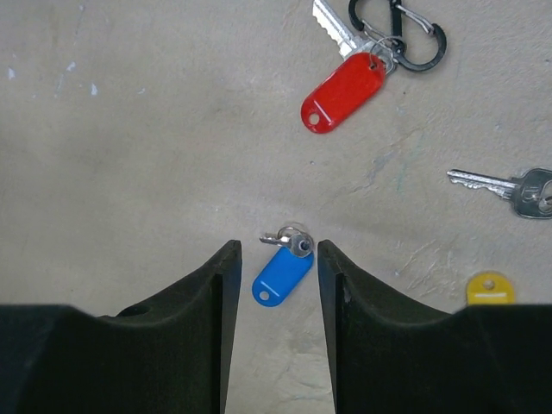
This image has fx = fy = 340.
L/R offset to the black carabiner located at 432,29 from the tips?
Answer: 2.8 inches to the right, roughly.
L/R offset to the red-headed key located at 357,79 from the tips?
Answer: 1.5 inches to the right, roughly.
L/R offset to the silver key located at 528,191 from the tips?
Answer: 4.8 inches to the right, roughly.
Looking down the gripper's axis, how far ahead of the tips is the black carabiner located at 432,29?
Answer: 3.2 inches in the pointing direction.
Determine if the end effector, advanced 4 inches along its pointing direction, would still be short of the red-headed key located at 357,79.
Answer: no
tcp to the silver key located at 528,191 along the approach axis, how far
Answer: 1.1 inches from the fingertips.
